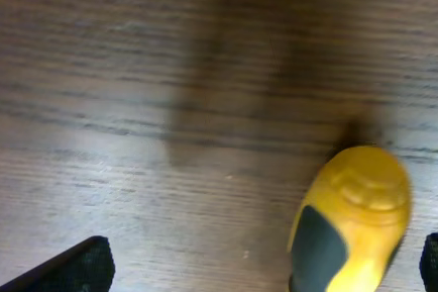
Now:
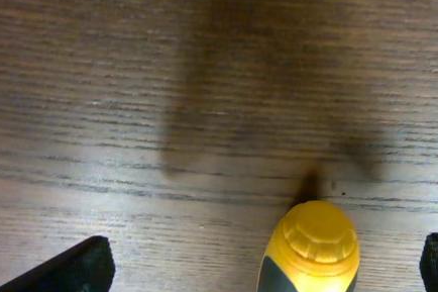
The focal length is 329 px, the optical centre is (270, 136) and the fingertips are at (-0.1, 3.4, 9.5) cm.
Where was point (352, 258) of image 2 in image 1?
[406, 207]
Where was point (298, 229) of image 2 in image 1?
[350, 173]
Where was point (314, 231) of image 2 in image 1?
[368, 176]
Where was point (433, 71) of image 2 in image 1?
out of view
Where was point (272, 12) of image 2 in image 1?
out of view
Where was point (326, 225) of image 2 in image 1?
[381, 170]
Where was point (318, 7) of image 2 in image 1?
out of view
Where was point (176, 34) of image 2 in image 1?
out of view
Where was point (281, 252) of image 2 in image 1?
[327, 199]
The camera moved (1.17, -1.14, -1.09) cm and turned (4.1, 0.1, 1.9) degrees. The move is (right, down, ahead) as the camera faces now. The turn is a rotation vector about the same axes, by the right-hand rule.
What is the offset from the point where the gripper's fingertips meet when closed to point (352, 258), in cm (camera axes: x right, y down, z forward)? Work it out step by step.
Same point in image 1: (406, 207)
Lens distortion: small
Corrected for the turn = (406, 207) rotated by (-4.1, -0.1, -1.9) degrees = (410, 227)
Shift in x = 410 - 352 = 58 px
Pixels from centre = 410 - 270 = 140 px
Depth = (focal length * move right - pixels from centre * move ahead) / shift = (329 * 1.17 - 140 * (-1.09)) / 58 = (384.93 - (-152.6)) / 58 = 537.53 / 58 = 9.3 cm
Right of the camera = (x - centre x) * depth / focal length = (352 - 270) * 9.3 / 329 = 2.3 cm
Down from the camera = (y - centre y) * depth / focal length = (258 - 136) * 9.3 / 329 = 3.4 cm
Offset = (right, down, depth) - fingertips = (2.3, 3.4, 9.3) - (-0.1, 3.4, 9.5) = (2.4, 0.0, -0.2) cm
Would closing now pinch that exact spot? maybe
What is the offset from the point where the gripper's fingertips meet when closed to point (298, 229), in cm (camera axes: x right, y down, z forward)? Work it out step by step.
Same point in image 1: (350, 173)
Lens distortion: small
Corrected for the turn = (350, 173) rotated by (-4.1, -0.1, -1.9) degrees = (352, 194)
Shift in x = 352 - 298 = 54 px
Pixels from centre = 352 - 270 = 82 px
Depth = (focal length * move right - pixels from centre * move ahead) / shift = (329 * 1.17 - 82 * (-1.09)) / 54 = (384.93 - (-89.38)) / 54 = 474.31 / 54 = 8.8 cm
Right of the camera = (x - centre x) * depth / focal length = (298 - 270) * 8.8 / 329 = 0.7 cm
Down from the camera = (y - centre y) * depth / focal length = (229 - 136) * 8.8 / 329 = 2.5 cm
Offset = (right, down, depth) - fingertips = (0.7, 2.5, 8.8) - (-0.1, 3.4, 9.5) = (0.8, -0.9, -0.7) cm
Would closing now pinch that exact spot? maybe
